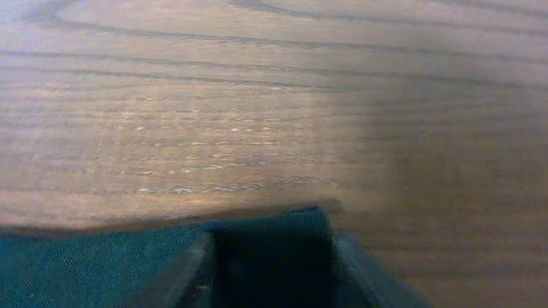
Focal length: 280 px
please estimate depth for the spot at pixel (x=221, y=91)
137 mm
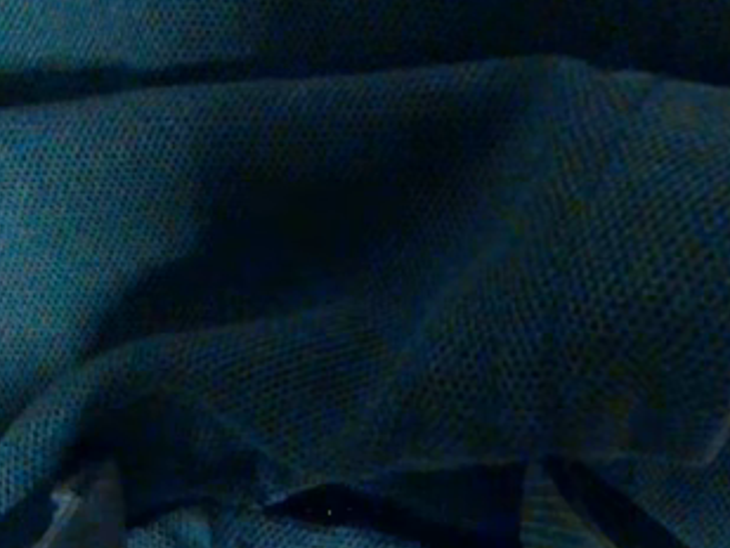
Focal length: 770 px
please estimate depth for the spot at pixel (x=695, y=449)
72 mm
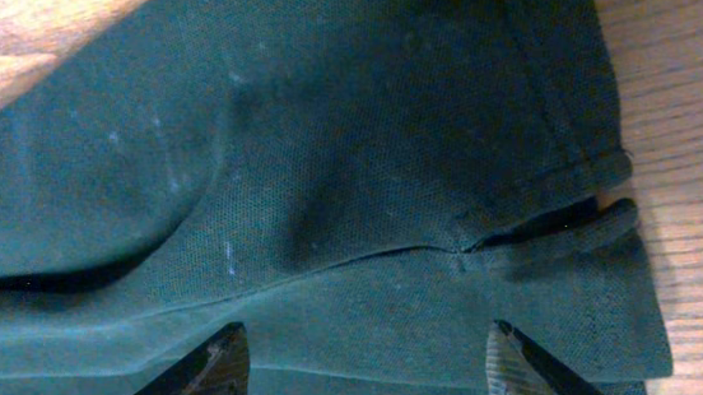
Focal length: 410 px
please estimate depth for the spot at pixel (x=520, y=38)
107 mm
